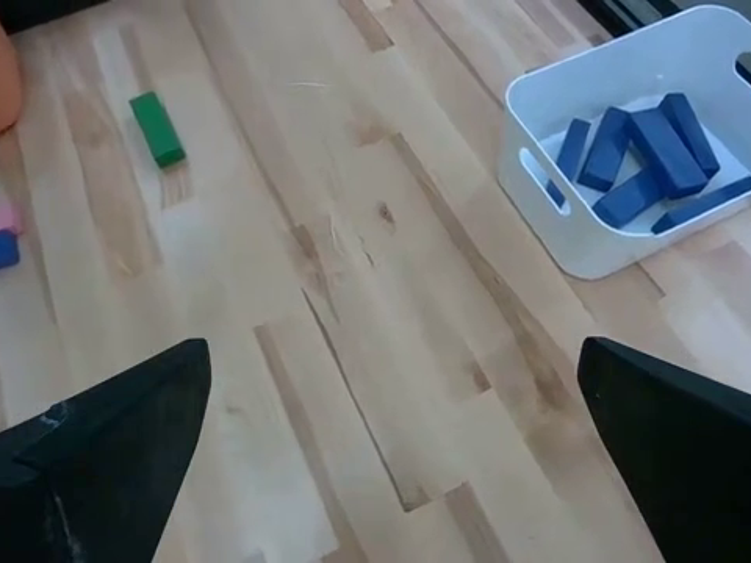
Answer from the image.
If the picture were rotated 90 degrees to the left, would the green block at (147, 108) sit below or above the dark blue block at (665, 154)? below
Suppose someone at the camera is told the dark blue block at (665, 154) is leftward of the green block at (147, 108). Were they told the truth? no
